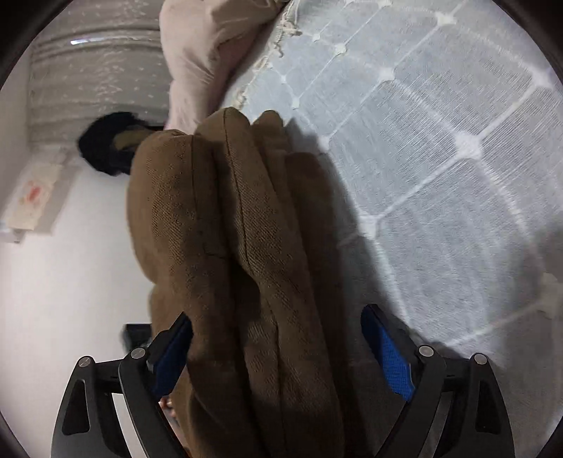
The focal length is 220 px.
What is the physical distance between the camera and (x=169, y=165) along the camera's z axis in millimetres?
86

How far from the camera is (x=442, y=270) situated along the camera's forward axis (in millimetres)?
67

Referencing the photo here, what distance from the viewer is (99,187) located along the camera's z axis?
135.3cm

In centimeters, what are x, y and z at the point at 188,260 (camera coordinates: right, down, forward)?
(-3.8, 0.6, 8.3)

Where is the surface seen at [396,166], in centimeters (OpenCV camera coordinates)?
(5.3, -3.7, 8.6)

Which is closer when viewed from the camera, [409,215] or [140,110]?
[409,215]

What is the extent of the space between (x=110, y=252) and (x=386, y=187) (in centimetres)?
178.9

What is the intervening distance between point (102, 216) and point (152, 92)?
3.627ft

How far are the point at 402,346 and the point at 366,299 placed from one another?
3.7 centimetres

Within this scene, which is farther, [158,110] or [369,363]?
[158,110]

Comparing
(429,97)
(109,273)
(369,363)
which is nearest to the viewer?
(429,97)

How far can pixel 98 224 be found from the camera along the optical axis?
1.276 m

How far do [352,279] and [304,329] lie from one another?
43 millimetres

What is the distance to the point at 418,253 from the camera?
0.255 feet

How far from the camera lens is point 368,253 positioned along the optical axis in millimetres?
101

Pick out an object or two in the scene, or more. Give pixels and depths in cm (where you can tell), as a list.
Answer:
- pale quilted bedspread [440,148]: 6.7 cm
- pink garment [197,60]

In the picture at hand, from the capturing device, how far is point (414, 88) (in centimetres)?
7.2

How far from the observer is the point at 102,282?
1.159 m
